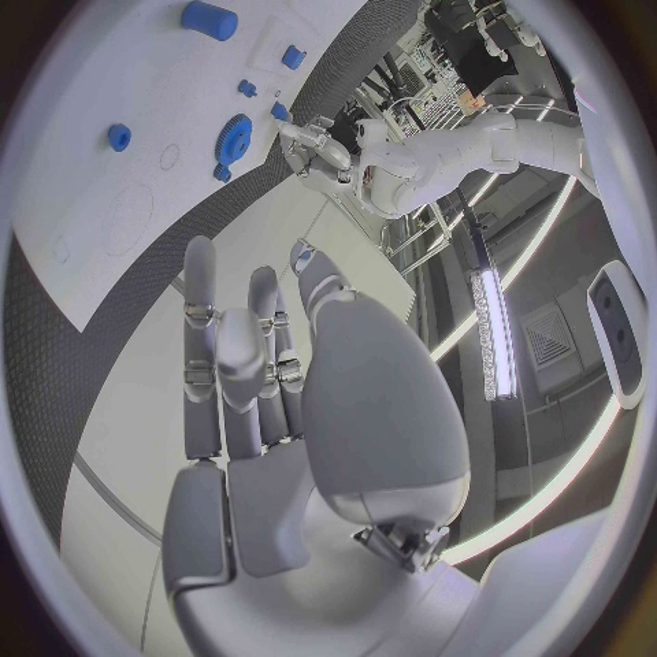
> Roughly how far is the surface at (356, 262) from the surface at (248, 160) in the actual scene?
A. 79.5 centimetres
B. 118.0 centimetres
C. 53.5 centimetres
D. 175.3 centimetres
B.
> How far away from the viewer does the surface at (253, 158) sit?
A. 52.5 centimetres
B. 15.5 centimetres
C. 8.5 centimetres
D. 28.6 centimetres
D.
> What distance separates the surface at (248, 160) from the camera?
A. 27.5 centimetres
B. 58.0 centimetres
A.
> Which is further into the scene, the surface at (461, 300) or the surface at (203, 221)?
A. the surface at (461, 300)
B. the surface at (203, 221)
A.
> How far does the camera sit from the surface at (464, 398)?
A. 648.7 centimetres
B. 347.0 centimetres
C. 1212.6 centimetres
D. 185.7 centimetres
D.
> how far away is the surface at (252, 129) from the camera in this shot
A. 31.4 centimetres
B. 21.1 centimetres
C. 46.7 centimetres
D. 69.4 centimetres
B.
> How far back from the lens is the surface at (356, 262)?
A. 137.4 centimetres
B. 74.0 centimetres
A.
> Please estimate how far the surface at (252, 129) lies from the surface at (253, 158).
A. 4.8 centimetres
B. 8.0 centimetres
B.
